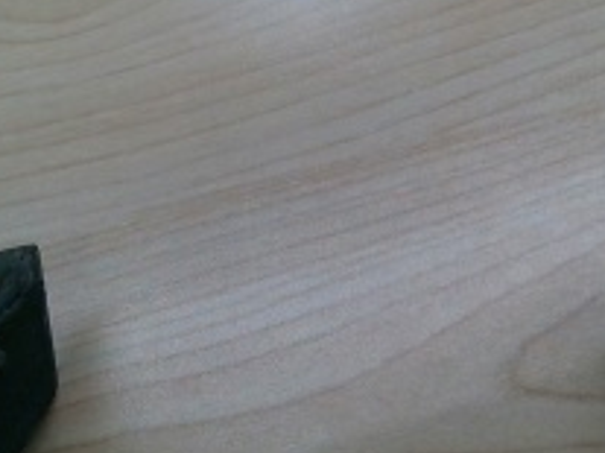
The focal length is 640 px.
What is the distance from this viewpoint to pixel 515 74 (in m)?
0.122

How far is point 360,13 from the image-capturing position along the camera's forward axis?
0.129m

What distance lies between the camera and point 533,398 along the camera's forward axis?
0.094 meters

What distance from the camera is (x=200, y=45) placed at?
4.92 inches

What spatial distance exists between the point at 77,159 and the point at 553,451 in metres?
0.091

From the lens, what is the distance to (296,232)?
0.106 meters

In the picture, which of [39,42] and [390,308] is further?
[39,42]

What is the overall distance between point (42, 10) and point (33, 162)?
3.7 centimetres

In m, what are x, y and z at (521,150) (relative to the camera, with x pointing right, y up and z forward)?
(0.039, 0.013, 0.114)

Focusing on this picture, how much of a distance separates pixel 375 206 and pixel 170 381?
4.4 cm

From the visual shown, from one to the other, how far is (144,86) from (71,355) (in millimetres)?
52

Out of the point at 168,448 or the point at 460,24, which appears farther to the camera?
the point at 460,24

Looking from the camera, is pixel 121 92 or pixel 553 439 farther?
pixel 121 92

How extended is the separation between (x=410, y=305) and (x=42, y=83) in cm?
8.0

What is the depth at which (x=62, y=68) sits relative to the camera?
0.402 ft

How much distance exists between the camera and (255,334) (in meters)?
0.098

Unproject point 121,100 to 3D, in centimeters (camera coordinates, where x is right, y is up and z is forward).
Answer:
(-3.4, 2.3, 11.9)

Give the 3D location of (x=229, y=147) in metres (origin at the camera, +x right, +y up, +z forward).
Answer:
(-0.013, 0.014, 0.114)

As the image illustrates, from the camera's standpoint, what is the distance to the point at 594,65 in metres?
0.123

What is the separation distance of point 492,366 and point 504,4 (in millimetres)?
75

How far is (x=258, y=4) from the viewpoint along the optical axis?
0.130 metres
